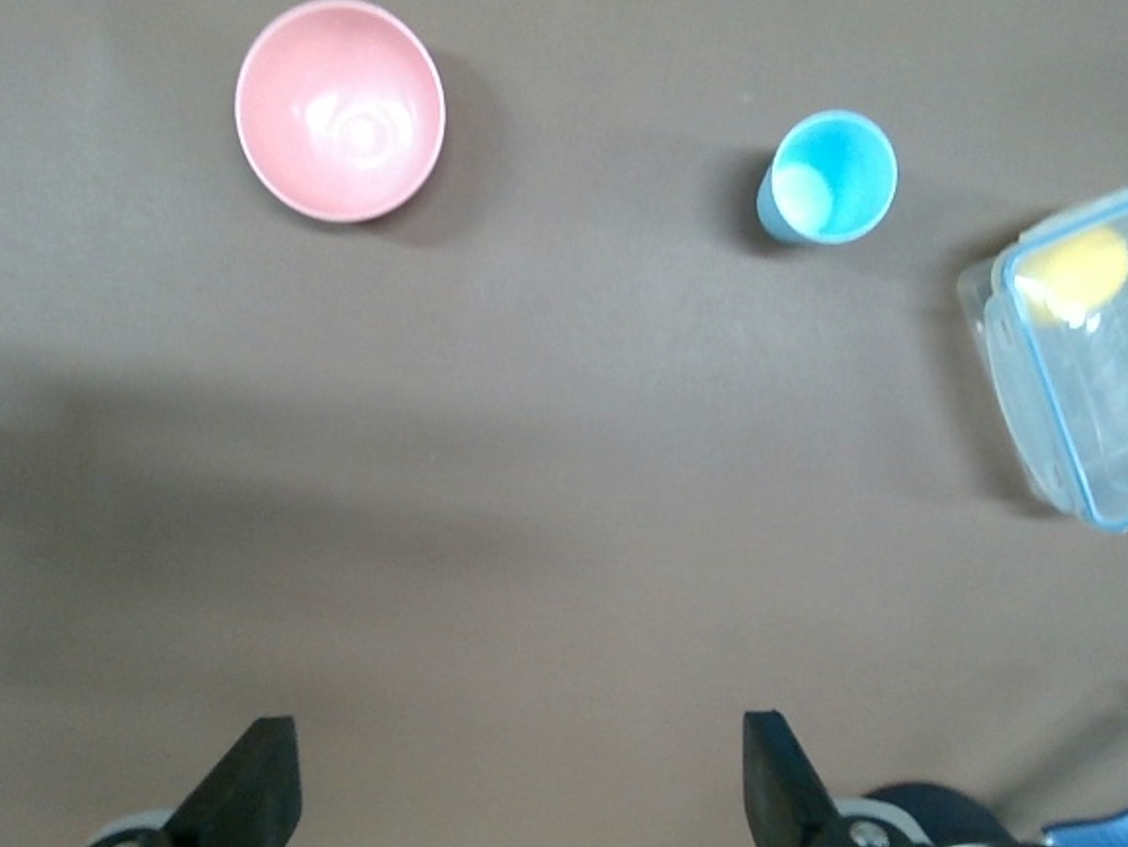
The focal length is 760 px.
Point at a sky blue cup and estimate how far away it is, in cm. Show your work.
Pixel: (831, 178)
Opposite edges: (826, 112), (826, 243)
Size in the image = 243 - 112 = 131 px
True size ≈ 8.4 cm
Depth = focal length × true size / size in the image = 760 × 8.4 / 131 = 48.7 cm
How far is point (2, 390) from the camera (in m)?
0.553
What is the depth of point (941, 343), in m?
0.554
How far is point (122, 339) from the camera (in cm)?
54.9
